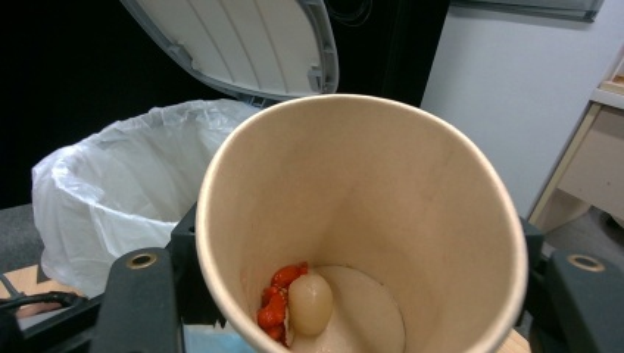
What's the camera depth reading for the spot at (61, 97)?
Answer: 110.1 centimeters
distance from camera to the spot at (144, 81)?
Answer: 118.5 centimeters
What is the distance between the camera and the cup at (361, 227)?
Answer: 14.4 centimeters
